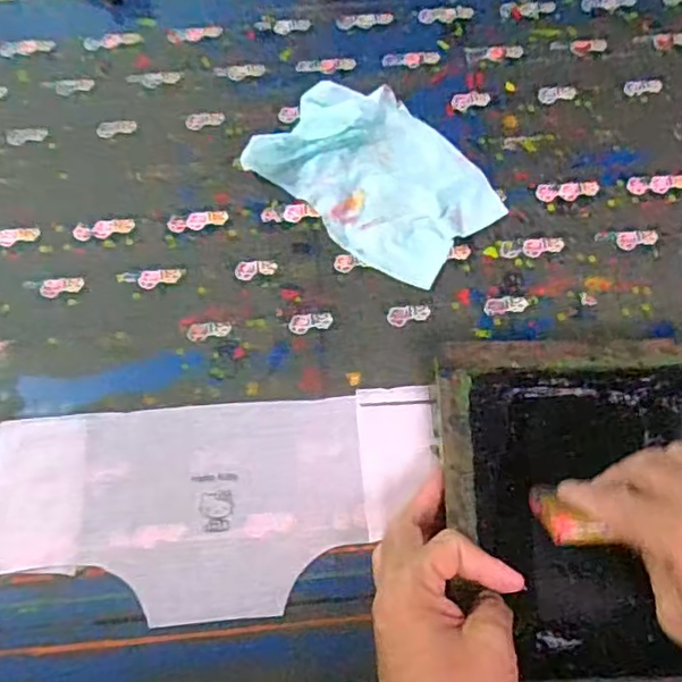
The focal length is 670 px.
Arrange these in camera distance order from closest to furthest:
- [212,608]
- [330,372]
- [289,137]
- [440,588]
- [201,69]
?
[440,588], [212,608], [330,372], [289,137], [201,69]

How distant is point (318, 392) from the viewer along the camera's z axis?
506 millimetres

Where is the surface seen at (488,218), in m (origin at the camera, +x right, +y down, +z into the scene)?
(0.121, -0.100, 0.553)

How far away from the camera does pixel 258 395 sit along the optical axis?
510 millimetres

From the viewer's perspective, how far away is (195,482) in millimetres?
483

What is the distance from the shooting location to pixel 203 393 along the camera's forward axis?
1.679 ft

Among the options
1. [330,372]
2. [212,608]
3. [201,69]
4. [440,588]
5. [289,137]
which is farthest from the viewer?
[201,69]

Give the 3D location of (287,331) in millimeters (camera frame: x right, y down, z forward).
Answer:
(-41, -7, 527)

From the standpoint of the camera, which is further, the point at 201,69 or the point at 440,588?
the point at 201,69

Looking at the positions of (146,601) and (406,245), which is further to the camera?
(406,245)

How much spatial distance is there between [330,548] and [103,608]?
0.518ft

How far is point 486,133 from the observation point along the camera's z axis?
1.943 feet

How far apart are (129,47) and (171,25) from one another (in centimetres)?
4.5

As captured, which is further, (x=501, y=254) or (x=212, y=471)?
(x=501, y=254)

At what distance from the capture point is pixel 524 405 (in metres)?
0.489

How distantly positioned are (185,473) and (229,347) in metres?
0.101

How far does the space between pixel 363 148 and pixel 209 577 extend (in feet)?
1.200

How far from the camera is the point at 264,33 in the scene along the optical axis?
65.5 centimetres

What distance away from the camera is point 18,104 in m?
0.636

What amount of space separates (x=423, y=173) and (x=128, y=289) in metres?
0.259

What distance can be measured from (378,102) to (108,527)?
405 millimetres

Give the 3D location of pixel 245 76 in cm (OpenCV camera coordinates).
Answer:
(-8.6, -23.9, 63.6)

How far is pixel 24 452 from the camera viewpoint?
496mm
